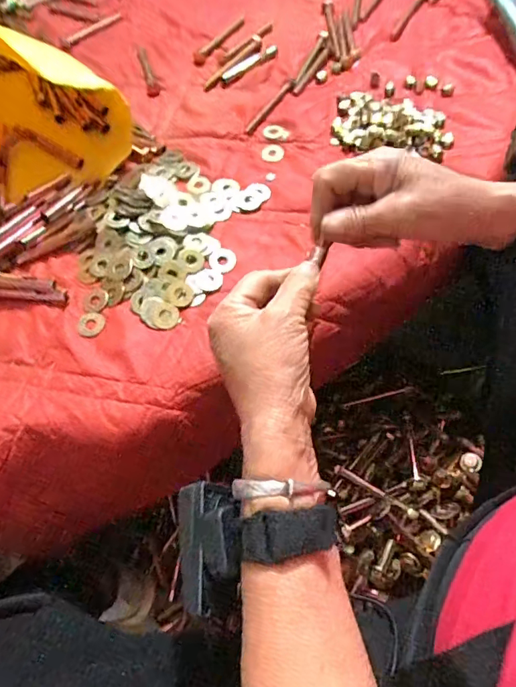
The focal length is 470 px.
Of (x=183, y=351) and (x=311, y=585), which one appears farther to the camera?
(x=183, y=351)

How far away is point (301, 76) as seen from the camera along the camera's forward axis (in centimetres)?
57.4

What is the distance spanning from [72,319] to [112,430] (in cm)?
11.6

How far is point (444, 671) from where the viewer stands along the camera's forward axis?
0.254m

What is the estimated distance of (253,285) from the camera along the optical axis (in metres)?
0.311

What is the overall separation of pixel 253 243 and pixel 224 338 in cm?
19.4

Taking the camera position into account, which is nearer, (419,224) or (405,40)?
(419,224)

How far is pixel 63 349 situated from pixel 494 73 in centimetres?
56.2

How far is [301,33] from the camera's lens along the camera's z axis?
1.996ft

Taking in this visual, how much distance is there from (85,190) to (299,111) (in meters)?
0.253

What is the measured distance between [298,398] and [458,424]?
408mm

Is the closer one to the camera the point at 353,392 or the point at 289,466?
the point at 289,466

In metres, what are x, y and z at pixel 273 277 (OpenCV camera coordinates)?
(0.010, -0.045, 0.318)

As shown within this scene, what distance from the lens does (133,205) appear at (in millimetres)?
460

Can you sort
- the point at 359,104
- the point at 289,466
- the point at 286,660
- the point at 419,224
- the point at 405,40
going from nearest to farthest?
the point at 286,660 < the point at 289,466 < the point at 419,224 < the point at 359,104 < the point at 405,40

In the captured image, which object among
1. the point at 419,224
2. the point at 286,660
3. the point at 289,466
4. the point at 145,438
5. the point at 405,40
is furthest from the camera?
the point at 405,40

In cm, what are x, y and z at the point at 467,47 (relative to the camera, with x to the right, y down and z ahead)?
(25.6, -36.2, 57.4)

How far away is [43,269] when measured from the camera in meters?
0.448

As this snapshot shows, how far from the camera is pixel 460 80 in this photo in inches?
21.59

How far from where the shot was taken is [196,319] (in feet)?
1.360

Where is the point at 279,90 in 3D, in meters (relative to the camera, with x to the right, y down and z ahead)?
(0.026, -0.303, 0.560)

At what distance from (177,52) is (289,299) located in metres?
0.483

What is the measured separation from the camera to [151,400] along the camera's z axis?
1.248 ft
